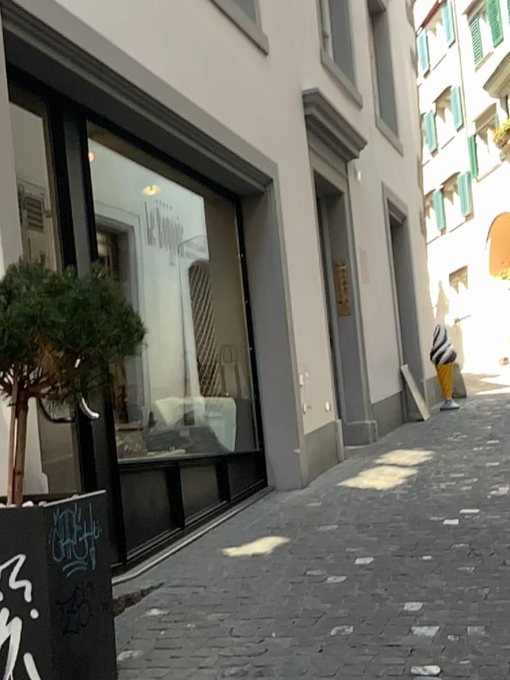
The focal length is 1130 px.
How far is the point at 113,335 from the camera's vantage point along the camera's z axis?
3.52m

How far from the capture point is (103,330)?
3501 millimetres

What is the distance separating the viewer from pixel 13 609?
327 cm

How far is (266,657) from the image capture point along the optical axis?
4.00 m

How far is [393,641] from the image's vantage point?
4.04 m
